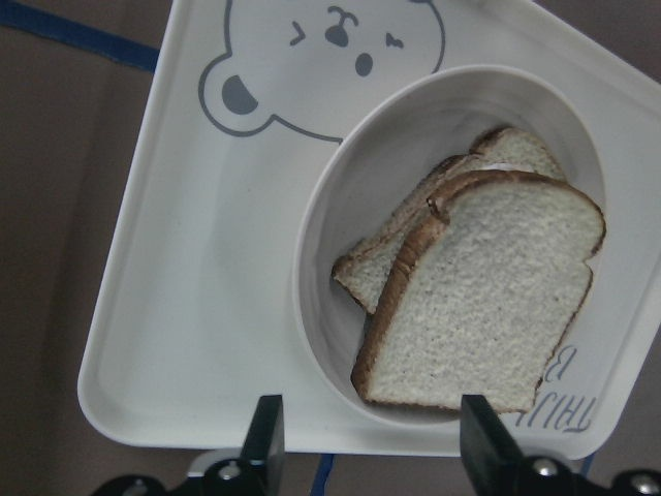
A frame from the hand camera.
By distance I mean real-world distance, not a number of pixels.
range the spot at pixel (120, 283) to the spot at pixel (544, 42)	0.25 m
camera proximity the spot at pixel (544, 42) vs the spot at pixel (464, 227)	the spot at pixel (464, 227)
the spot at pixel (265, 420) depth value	0.14 m
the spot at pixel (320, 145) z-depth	0.23 m
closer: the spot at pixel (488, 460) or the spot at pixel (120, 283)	the spot at pixel (488, 460)
